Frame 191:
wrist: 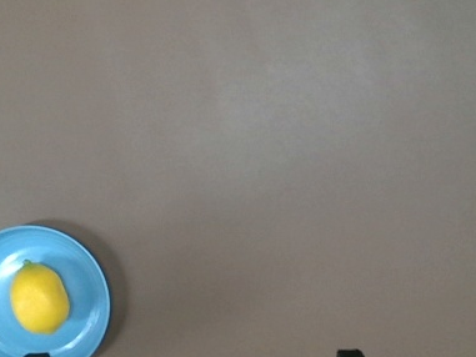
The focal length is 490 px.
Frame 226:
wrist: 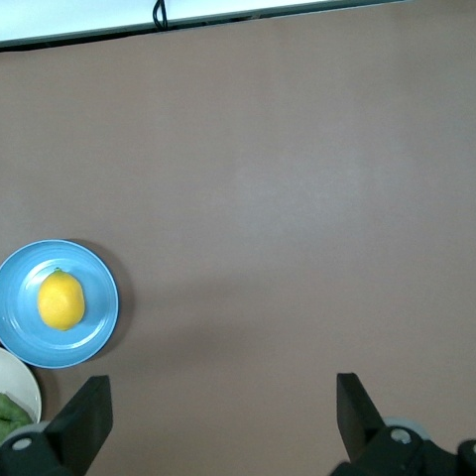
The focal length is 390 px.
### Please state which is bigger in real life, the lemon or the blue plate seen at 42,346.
The blue plate

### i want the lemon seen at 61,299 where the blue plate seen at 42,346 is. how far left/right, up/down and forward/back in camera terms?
58 millimetres left, 82 millimetres down, 52 millimetres forward

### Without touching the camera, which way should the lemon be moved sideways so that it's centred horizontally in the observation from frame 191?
Right

